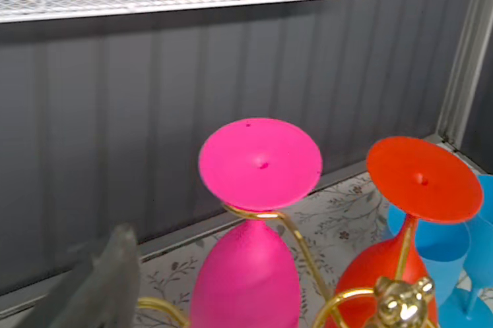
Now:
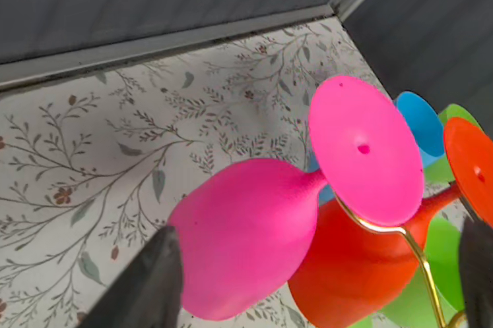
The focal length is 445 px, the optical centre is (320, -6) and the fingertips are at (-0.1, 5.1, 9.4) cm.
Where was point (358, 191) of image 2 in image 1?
[246, 195]
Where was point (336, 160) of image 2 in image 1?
[229, 177]
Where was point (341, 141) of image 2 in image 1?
[238, 163]
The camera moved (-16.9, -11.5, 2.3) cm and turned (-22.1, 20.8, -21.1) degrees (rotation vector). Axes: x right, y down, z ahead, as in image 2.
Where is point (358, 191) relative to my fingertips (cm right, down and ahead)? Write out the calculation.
Match in image 1: (246, 195)
Lens distortion: small
Corrected for the turn = (246, 195) rotated by (22.1, -20.8, 21.1) degrees = (33, -44)
Shift in x = 33 - 358 = -325 px
Pixels from centre = 33 - 320 = -287 px
Depth = (focal length · move right - pixels from centre · move ahead) / shift = (445 · (-16.9) - (-287) · 2.3) / (-325) = (-7520.5 - (-660.1)) / (-325) = -6860.4 / (-325) = 21.1 cm
Right of the camera ≈ 1.8 cm
Down from the camera ≈ 8.8 cm
Offset = (right, down, depth) - fingertips = (1.8, 8.8, 21.1) - (-0.1, 5.1, 9.4) = (1.9, 3.7, 11.7) cm
Between the fingers? no
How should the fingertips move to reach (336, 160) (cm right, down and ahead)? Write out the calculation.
Match in image 1: (229, 177)
Lens distortion: small
Corrected for the turn = (229, 177) rotated by (22.1, -20.8, 21.1) degrees = (16, -68)
Shift in x = 16 - 336 = -320 px
Pixels from centre = 16 - 320 = -304 px
Depth = (focal length · move right - pixels from centre · move ahead) / shift = (445 · (-16.9) - (-304) · 2.3) / (-320) = (-7520.5 - (-699.2)) / (-320) = -6821.3 / (-320) = 21.3 cm
Right of the camera ≈ 0.8 cm
Down from the camera ≈ 7.4 cm
Offset = (right, down, depth) - fingertips = (0.8, 7.4, 21.3) - (-0.1, 5.1, 9.4) = (0.9, 2.3, 11.9) cm
Between the fingers? no
